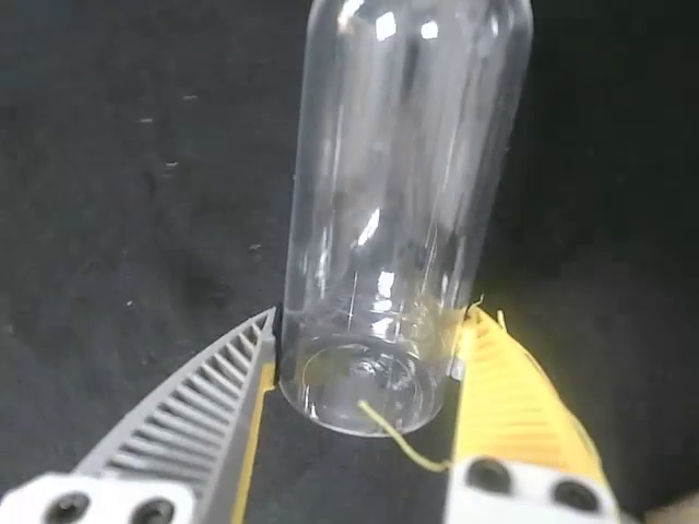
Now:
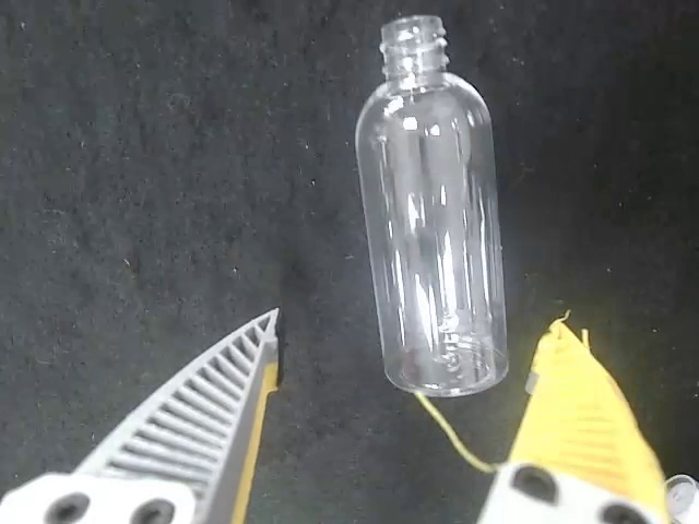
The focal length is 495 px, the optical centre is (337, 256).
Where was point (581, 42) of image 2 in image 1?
out of view
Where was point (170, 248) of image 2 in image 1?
[57, 294]
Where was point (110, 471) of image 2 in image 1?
on the gripper
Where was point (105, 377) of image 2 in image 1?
[42, 456]
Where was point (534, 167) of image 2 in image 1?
hidden
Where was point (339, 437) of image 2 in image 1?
[316, 471]
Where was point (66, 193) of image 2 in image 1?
out of view
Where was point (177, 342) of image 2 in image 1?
[101, 401]
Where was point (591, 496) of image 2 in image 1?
on the gripper
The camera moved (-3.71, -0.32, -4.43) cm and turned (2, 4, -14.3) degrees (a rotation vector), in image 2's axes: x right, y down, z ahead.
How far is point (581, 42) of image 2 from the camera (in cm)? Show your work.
Same point in image 1: out of view, so can't triangulate
Estimated depth ≈ 16.1 cm
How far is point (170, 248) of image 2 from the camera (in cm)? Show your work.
Same point in image 1: (57, 294)
Lens distortion: small
Without the rotation = (57, 294) rotated by (-2, -4, 14.3) degrees = (7, 235)
Parallax in x = 7 − 170 = -163 px
Pixels from centre = 7 − 337 = -330 px
Depth = (focal length × move right − pixels from centre × move ahead) / parallax = (495 × (-3.71) − (-330) × (-4.43)) / (-163) = (-1836.45 − 1461.9) / (-163) = -3298.35 / (-163) = 20.2 cm
